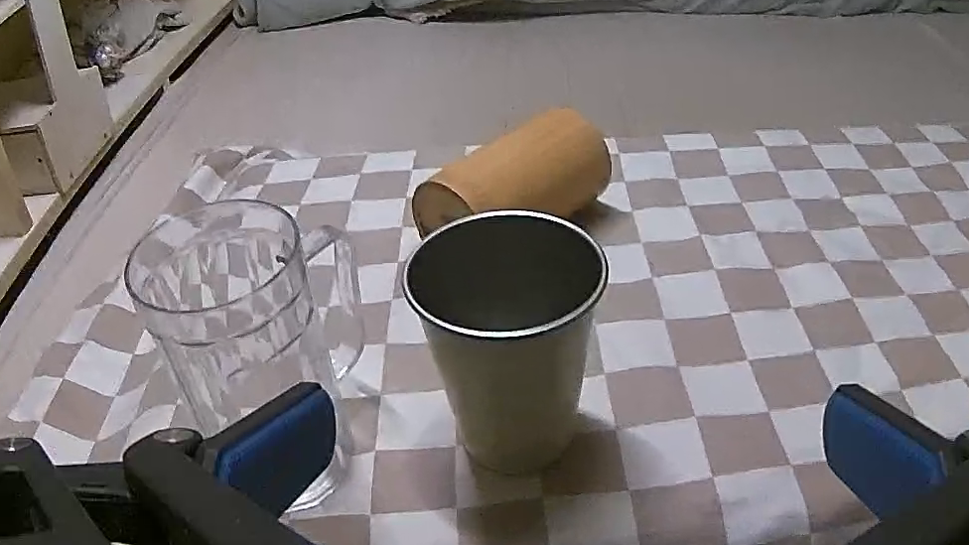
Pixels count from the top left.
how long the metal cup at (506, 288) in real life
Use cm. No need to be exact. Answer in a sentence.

The maximum extent of the metal cup at (506, 288) is roughly 12 cm.

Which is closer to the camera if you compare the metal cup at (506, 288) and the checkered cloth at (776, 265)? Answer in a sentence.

Comparing the metal cup at (506, 288) and the checkered cloth at (776, 265), the smaller distance from the camera belongs to the metal cup.

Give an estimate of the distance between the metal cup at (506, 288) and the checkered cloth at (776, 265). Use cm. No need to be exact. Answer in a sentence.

The distance separating the metal cup at (506, 288) and the checkered cloth at (776, 265) is roughly 20 cm.

